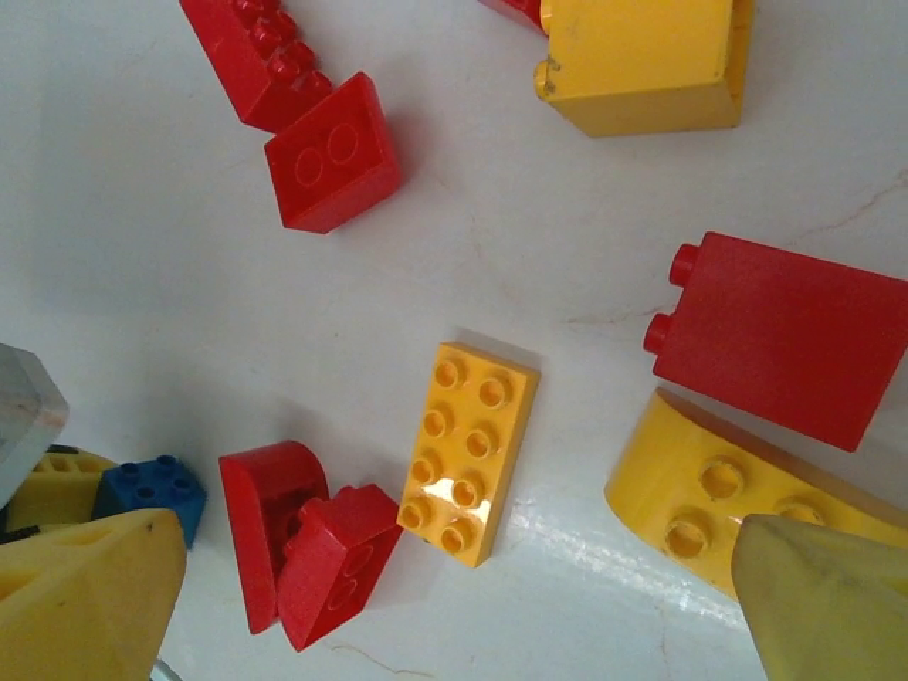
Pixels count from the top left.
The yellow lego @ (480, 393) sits 16.2 cm from the camera.
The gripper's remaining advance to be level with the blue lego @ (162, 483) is 12.3 cm.
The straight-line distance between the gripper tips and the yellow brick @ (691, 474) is 6.2 cm.
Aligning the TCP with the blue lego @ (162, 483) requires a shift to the left.
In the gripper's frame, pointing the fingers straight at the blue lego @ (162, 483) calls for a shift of 13.2 cm left and 9.6 cm down.
